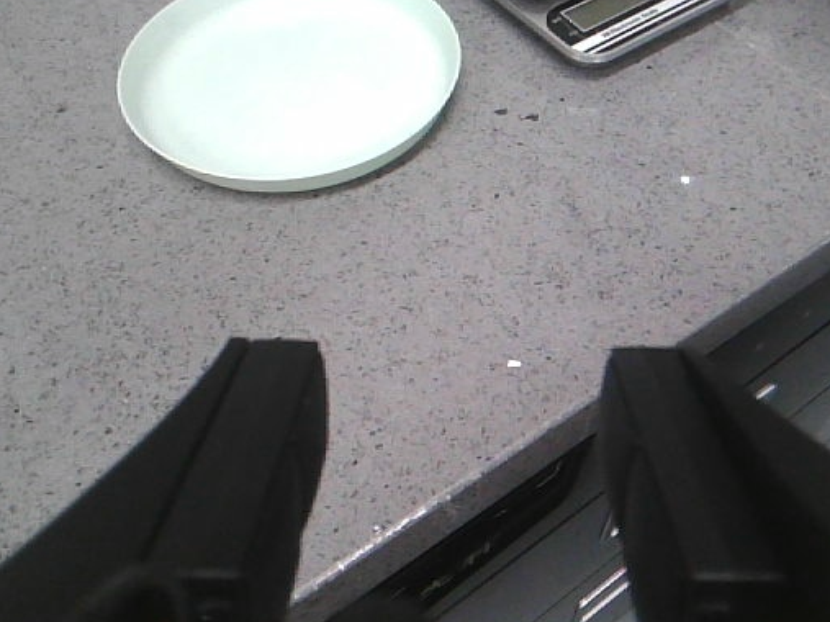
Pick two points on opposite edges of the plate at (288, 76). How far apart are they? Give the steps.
Actual size ≈ 18.0 cm
Opposite edges: (118, 76), (455, 76)
Size in pixels = 455 - 118 = 337 px
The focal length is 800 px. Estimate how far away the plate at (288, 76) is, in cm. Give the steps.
Depth = focal length · actual size / size in pixels = 800 · 18.0 / 337 = 42.7 cm
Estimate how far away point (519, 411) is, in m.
0.33
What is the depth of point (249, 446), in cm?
8.8
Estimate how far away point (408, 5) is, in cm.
48.0
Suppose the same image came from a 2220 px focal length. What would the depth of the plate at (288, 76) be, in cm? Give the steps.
Depth = focal length · actual size / size in pixels = 2220 · 18.0 / 337 = 118.6 cm
